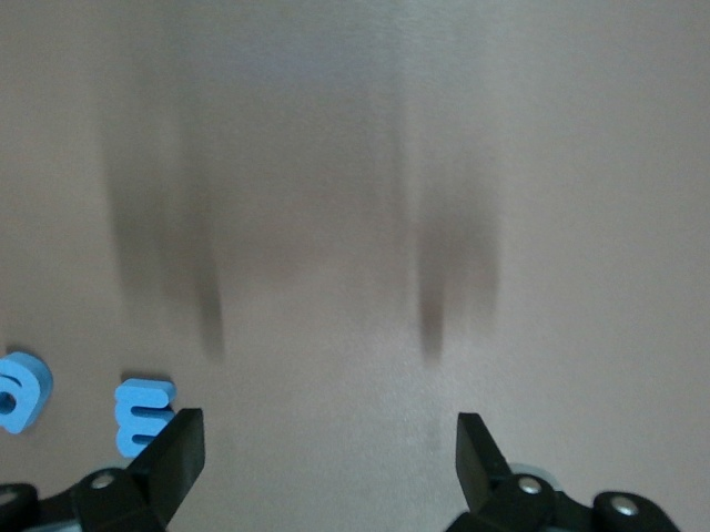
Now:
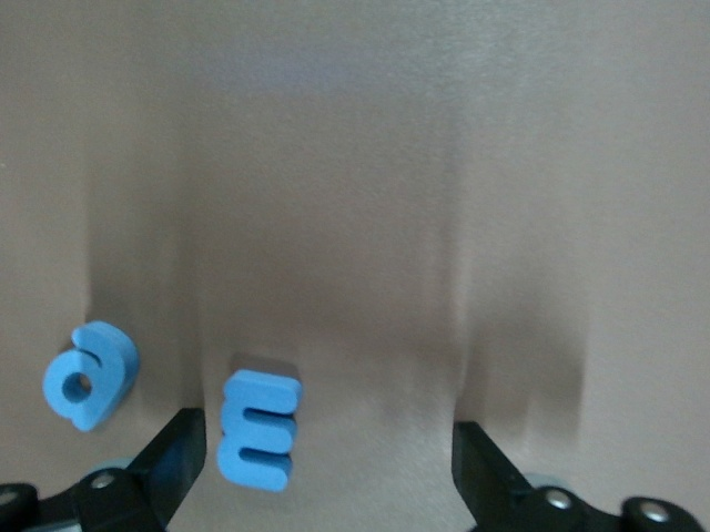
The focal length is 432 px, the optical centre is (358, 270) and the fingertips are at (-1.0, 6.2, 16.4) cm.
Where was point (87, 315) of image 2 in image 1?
[7, 348]
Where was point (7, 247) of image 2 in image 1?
out of view
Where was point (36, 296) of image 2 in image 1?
out of view
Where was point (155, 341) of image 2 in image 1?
[63, 364]
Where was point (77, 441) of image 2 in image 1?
[12, 441]
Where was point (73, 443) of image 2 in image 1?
[10, 443]
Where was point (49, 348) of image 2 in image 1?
out of view
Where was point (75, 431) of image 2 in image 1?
[9, 434]
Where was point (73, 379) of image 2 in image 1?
[2, 396]
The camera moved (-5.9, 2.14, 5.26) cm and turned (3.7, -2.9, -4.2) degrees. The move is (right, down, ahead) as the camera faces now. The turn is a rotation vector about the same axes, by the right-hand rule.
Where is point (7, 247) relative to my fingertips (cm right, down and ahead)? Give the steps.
Match in image 1: out of view, so can't triangulate
Estimated depth ~ 14.5 cm
Right of the camera = (x - centre x) * depth / focal length = (7 - 358) * 14.5 / 432 = -11.8 cm
Down from the camera = (y - centre y) * depth / focal length = (247 - 270) * 14.5 / 432 = -0.8 cm
Offset = (right, down, depth) - fingertips = (-11.8, -0.8, 14.5) - (-1.0, 6.2, 16.4) = (-10.8, -7.0, -1.9) cm
Would the fingertips close on that exact spot? no
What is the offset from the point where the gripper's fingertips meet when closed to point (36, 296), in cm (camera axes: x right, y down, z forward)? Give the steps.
Match in image 1: out of view, so can't triangulate
Estimated depth ~ 14.6 cm
Right of the camera = (x - centre x) * depth / focal length = (36 - 358) * 14.6 / 432 = -10.9 cm
Down from the camera = (y - centre y) * depth / focal length = (296 - 270) * 14.6 / 432 = 0.9 cm
Offset = (right, down, depth) - fingertips = (-10.9, 0.9, 14.6) - (-1.0, 6.2, 16.4) = (-9.9, -5.3, -1.8) cm
Would the fingertips close on that exact spot? no
